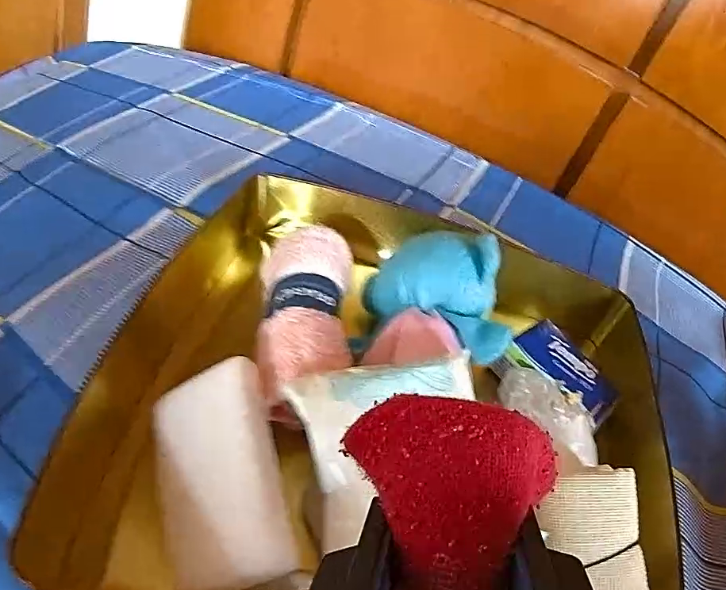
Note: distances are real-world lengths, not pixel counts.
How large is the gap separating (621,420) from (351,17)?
20.18 inches

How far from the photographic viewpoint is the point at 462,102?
20.21 inches

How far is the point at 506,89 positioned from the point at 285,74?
0.949 ft

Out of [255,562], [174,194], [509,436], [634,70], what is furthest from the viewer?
[634,70]

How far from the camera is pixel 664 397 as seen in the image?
31.1 cm

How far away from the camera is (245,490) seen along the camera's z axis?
0.564 ft

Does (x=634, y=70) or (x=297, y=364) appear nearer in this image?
(x=297, y=364)

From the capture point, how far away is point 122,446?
0.21 metres

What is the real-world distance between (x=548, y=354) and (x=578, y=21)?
1.170 ft

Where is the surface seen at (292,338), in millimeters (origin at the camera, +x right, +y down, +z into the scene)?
(-33, 19, 225)

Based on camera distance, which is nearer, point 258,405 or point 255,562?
point 255,562

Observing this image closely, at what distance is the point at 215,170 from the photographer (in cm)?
39.0

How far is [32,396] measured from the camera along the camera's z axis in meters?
0.21

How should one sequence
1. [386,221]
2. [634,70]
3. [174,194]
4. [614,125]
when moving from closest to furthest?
[386,221] < [174,194] < [634,70] < [614,125]

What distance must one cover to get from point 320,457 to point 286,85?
0.48m

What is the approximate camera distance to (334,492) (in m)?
0.17

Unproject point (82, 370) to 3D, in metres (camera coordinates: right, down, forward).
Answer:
(-0.154, 0.033, 0.232)

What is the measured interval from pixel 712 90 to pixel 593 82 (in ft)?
0.41

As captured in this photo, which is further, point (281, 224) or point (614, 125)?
point (614, 125)

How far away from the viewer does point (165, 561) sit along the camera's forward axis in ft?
0.58

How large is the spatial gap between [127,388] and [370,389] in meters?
0.12

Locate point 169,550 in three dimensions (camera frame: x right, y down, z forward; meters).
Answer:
(-0.083, 0.098, 0.168)

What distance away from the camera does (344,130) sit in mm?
482
